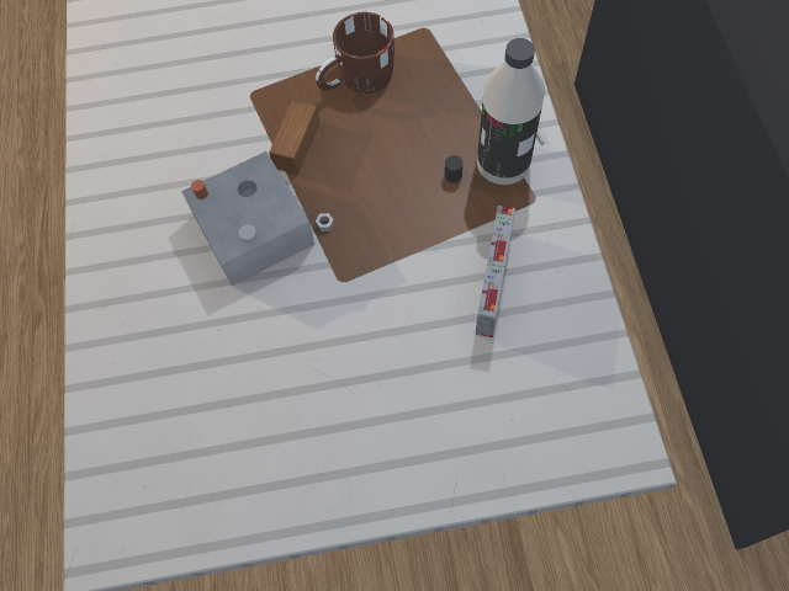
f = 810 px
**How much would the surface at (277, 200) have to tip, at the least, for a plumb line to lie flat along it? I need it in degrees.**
~90°

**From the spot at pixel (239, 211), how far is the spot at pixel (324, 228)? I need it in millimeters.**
~105 millimeters

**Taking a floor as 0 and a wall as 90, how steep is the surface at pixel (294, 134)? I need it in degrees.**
~0°

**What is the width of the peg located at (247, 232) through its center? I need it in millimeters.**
~19 millimeters

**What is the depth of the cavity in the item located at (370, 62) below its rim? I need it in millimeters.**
~70 millimeters

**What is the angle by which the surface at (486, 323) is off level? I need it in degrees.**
~89°

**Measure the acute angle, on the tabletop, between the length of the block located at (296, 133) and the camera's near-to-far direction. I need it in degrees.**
~21°

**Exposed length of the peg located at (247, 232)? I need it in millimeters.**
~8 millimeters

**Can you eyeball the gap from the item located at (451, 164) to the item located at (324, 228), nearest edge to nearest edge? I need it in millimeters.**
~151 millimeters

